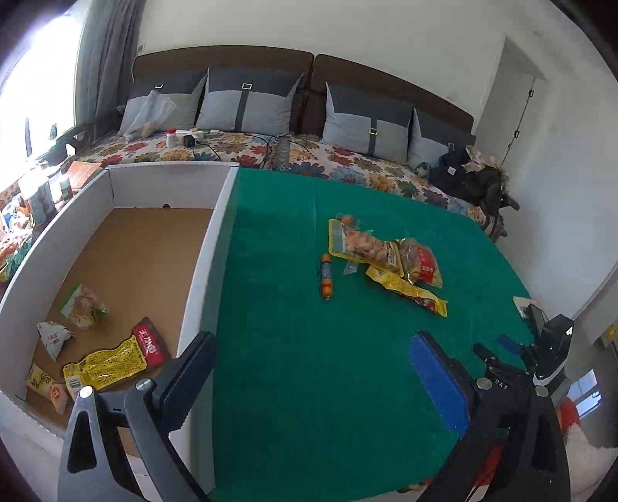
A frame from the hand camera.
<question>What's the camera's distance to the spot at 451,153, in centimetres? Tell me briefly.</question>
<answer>The spot at 451,153 sits 125.2 centimetres from the camera.</answer>
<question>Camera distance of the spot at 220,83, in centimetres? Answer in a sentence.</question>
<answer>The distance between the lens and the spot at 220,83 is 100.1 centimetres.</answer>
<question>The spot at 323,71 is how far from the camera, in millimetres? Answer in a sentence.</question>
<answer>Relative to the camera, the spot at 323,71 sits at a depth of 1107 millimetres.</answer>
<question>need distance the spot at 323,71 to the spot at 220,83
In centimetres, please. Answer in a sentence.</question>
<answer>A straight line from the spot at 323,71 to the spot at 220,83 would be 62.9 centimetres long.</answer>
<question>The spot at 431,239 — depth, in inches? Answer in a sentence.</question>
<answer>Relative to the camera, the spot at 431,239 sits at a depth of 22.6 inches.</answer>
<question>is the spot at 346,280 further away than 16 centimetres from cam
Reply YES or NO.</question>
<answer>YES</answer>
